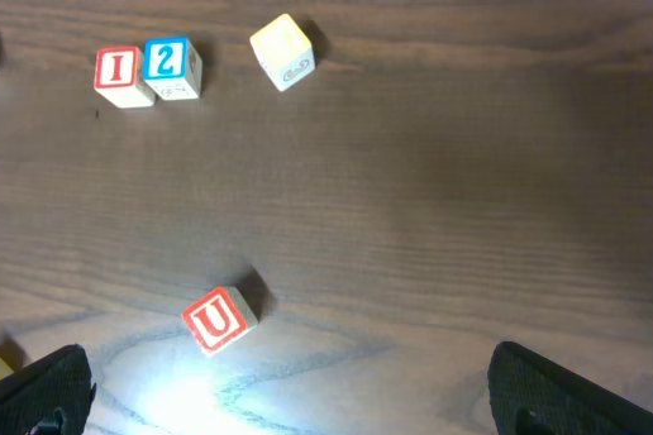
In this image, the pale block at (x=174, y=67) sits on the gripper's left.
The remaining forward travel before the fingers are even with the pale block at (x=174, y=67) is 0.214 m.
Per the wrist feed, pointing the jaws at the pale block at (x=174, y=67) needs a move up.
